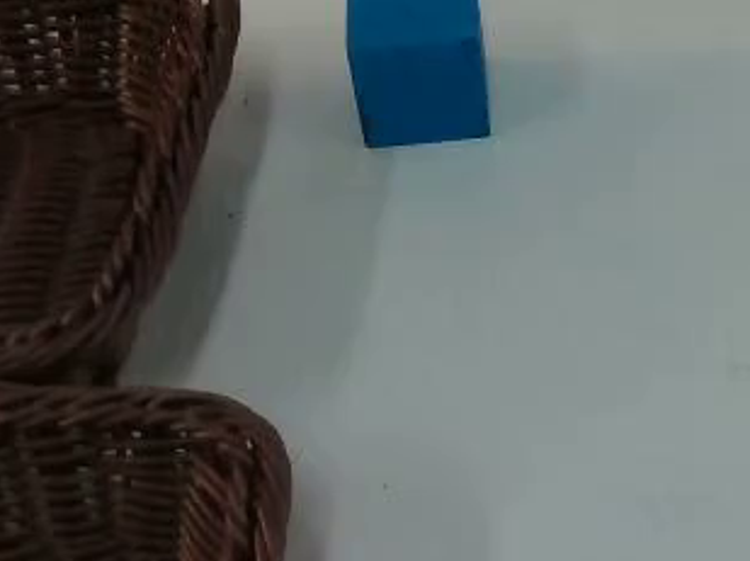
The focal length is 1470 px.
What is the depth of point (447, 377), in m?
0.498
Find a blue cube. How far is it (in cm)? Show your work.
Position in the image: (418, 49)
Endpoints: (347, 59), (485, 46)
Span in the image = sqrt((485 - 347)^2 + (59 - 46)^2) = 139 px
Physical span ≈ 5.0 cm
Distance from the camera = focal length * physical span / span in the image = 1470 * 5.0 / 139 = 52.9 cm
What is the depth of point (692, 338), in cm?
50.5
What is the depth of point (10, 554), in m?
0.435
